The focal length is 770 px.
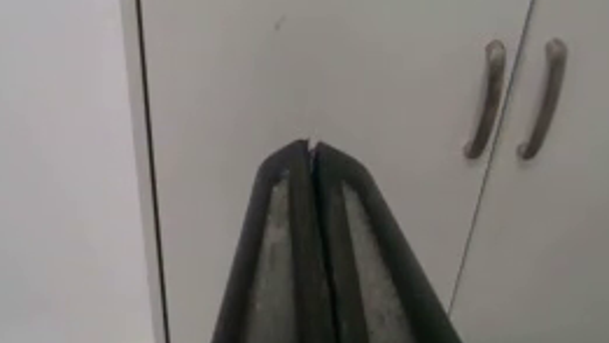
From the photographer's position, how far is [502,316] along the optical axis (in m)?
0.650

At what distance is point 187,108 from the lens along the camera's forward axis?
1.509ft

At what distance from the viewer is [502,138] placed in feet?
1.735

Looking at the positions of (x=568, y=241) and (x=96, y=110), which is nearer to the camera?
(x=568, y=241)

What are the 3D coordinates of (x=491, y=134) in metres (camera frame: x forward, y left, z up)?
(0.517, -0.121, 0.024)

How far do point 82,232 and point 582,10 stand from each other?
0.586 meters

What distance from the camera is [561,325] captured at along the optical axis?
670 mm

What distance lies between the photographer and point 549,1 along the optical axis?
0.469 m

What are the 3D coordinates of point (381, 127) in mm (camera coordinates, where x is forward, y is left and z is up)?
(501, -48, 28)

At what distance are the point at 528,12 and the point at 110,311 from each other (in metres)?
0.657

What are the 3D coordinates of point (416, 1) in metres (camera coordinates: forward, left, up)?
(0.451, -0.063, 0.097)

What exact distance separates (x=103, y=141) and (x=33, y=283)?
23.0 cm

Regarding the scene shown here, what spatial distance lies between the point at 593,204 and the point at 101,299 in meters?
0.592

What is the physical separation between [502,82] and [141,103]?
0.226 metres

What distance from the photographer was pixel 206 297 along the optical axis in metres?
0.565

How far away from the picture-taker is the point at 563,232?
1.954ft

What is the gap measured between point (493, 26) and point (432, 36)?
0.037m

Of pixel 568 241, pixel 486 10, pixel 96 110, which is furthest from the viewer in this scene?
pixel 96 110

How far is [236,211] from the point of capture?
0.518 metres

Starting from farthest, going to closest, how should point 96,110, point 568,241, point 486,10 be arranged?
point 96,110 > point 568,241 > point 486,10

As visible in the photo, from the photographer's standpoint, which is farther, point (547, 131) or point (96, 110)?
point (96, 110)

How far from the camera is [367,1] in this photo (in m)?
0.444
